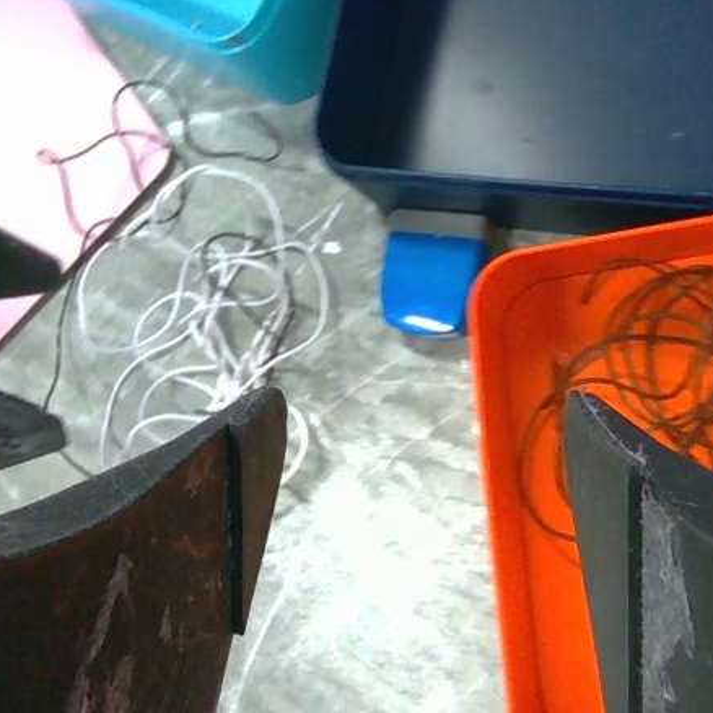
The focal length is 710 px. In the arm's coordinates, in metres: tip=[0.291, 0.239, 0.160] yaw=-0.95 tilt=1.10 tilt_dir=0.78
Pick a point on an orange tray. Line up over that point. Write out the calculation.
Orange tray: pixel (494, 422)
Going straight down, the gripper lands at: (546, 435)
Error right in the image ≈ -0.013 m
Error up in the image ≈ 0.004 m
Image right, in the arm's axes = (cos(yaw), sin(yaw)) = (cos(-0.95), sin(-0.95)) = (0.582, -0.813)
Image up, in the arm's axes = (-sin(yaw), cos(yaw)) = (0.813, 0.582)
Move = error right × image right + error up × image up = -0.013 × (0.582, -0.813) + 0.004 × (0.813, 0.582) = (-0.004, 0.013) m
Goal = tip + move = (0.291, 0.239) + (-0.004, 0.013) = (0.287, 0.252) m
Distance to move = √((-0.004)² + 0.013²) = 0.014 m
Lined up already (within 0.02 m)? 0.014 < 0.02, so yes
